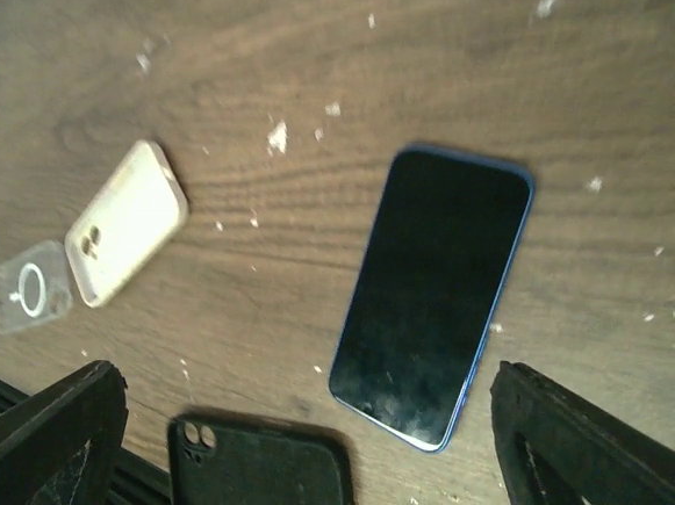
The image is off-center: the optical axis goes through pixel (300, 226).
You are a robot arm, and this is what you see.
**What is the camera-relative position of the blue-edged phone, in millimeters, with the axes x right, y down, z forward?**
[75, -9, 220]

